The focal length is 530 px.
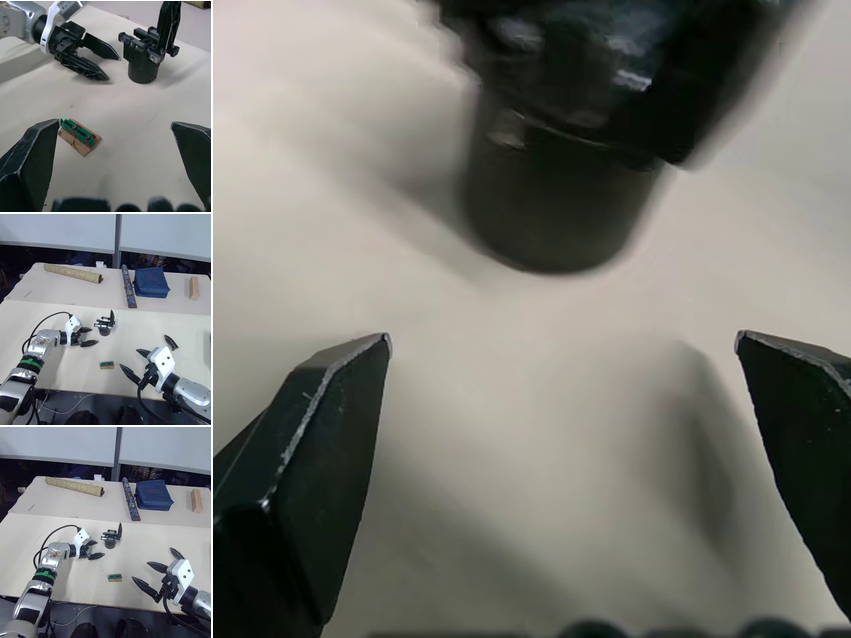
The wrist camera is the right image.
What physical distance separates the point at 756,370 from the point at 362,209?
0.100 meters

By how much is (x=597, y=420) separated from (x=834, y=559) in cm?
4.7

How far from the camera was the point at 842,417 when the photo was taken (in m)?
0.070

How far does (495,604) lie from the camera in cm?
8.5

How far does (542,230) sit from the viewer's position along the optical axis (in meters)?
0.119

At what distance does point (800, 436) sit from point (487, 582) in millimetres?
55

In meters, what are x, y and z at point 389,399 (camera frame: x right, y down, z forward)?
(-0.029, 0.016, 0.104)

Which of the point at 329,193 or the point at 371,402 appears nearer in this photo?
the point at 371,402

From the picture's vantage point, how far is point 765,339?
9.4cm

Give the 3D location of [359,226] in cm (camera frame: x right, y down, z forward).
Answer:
(-4.3, -2.3, 13.0)

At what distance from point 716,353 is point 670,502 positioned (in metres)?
0.038

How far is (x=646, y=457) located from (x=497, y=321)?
43 mm

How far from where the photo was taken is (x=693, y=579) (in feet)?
0.298

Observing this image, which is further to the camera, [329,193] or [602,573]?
[329,193]

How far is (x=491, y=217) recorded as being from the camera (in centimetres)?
12.5

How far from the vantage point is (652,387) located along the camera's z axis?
4.46 inches

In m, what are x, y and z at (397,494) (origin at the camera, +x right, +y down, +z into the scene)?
(-0.024, 0.031, 0.092)

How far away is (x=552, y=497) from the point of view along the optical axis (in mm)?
97

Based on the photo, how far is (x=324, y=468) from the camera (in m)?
0.067

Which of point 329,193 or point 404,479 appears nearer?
point 404,479

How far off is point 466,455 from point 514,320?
34 millimetres
